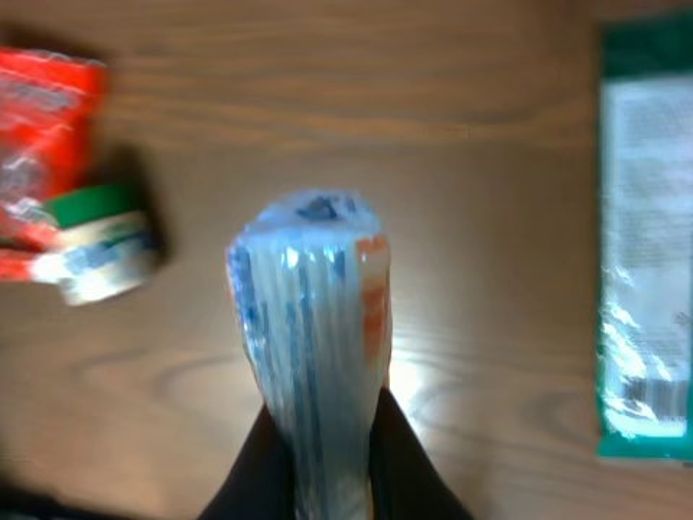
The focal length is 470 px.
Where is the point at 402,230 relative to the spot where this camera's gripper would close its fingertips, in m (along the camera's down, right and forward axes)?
(-0.056, 0.046, 0.255)

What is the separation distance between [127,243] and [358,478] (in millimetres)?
333

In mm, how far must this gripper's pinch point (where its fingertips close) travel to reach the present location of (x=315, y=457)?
26

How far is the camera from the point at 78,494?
19.36 inches

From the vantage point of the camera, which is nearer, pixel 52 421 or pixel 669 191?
pixel 669 191

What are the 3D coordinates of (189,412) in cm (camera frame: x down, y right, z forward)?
(14.3, -14.8, 43.2)

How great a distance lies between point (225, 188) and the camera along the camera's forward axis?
0.368m

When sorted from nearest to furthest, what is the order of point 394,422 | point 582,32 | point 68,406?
point 394,422
point 582,32
point 68,406

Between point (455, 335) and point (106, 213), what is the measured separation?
0.280 metres

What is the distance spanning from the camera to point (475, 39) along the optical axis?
30.8 centimetres

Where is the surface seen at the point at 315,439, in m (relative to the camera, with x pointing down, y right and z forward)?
(0.027, -0.005, 0.071)

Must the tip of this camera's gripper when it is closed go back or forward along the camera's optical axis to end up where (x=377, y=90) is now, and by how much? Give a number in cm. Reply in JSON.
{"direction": "forward", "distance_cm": 23.3}

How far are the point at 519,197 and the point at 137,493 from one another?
0.463 meters

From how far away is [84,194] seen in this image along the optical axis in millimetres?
333

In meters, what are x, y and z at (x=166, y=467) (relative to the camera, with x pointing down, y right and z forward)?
(0.207, -0.179, 0.456)

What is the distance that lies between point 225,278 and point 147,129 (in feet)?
0.446

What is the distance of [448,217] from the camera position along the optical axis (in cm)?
34.1

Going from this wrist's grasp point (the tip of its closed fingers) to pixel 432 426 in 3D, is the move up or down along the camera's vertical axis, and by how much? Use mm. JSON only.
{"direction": "down", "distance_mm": 102}

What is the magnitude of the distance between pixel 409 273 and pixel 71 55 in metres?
0.322

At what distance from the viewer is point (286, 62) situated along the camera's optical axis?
1.098 ft

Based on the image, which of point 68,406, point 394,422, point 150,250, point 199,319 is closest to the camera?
point 394,422

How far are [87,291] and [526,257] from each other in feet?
1.056

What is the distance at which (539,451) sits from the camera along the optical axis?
1.227 feet

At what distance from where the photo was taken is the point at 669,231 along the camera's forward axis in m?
0.305

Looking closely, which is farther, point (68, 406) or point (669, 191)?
point (68, 406)

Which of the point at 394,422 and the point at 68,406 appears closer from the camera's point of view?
the point at 394,422

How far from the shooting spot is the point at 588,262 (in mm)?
331
